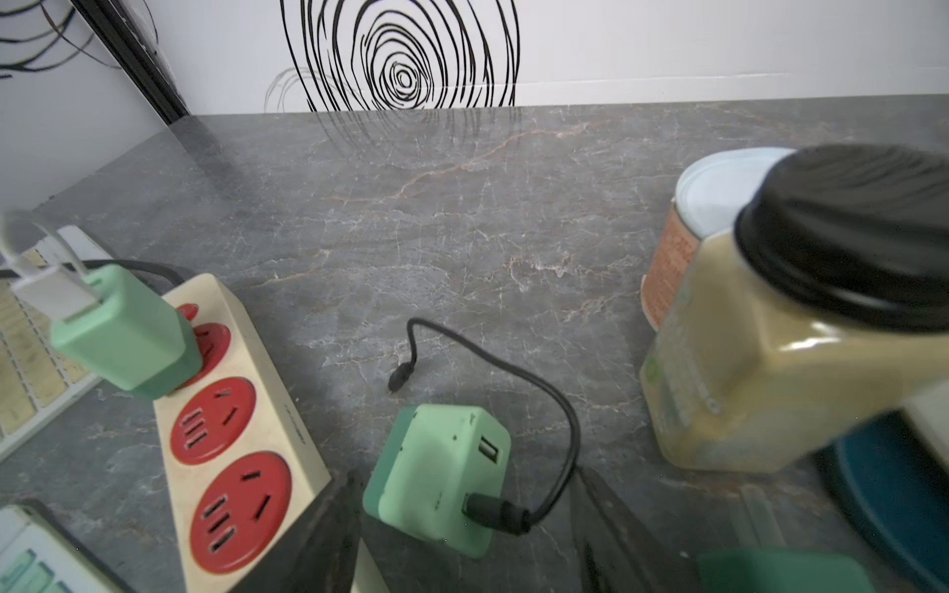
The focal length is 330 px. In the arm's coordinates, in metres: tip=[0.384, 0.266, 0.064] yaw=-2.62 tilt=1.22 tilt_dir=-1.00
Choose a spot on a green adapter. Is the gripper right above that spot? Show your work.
Green adapter: at (443, 460)
Spot straight below the gripper: (472, 499)
Offset right in the image ≈ -0.009 m
Offset up in the image ≈ 0.010 m
Image right, in the arm's axes = (cos(yaw), sin(yaw)) = (cos(-2.62), sin(-2.62)) = (-0.867, -0.498)
Image up, in the arm's axes = (-sin(yaw), cos(yaw)) = (0.498, -0.867)
Move = offset right · image right + offset up · image up = -0.009 · (-0.867, -0.498) + 0.010 · (0.498, -0.867) = (0.013, -0.004) m
New position = tip + move = (0.384, 0.266) + (0.013, -0.004) = (0.397, 0.262) m
Distance to move = √(0.013² + (-0.004)²) = 0.014 m
Lined up (within 0.02 m)? 0.014 < 0.02, so yes
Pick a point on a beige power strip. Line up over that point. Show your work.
Beige power strip: at (241, 488)
Spot straight below the gripper: (472, 499)
Offset right in the image ≈ -0.089 m
Offset up in the image ≈ 0.007 m
Image right, in the arm's axes = (cos(yaw), sin(yaw)) = (cos(-2.62), sin(-2.62)) = (-0.867, -0.498)
Image up, in the arm's axes = (-sin(yaw), cos(yaw)) = (0.498, -0.867)
Move = offset right · image right + offset up · image up = -0.089 · (-0.867, -0.498) + 0.007 · (0.498, -0.867) = (0.081, 0.038) m
New position = tip + move = (0.384, 0.266) + (0.081, 0.038) = (0.465, 0.304) m
Distance to move = √(0.081² + 0.038²) = 0.089 m
Already lined up (within 0.02 m)? 0.089 ≥ 0.02, so no
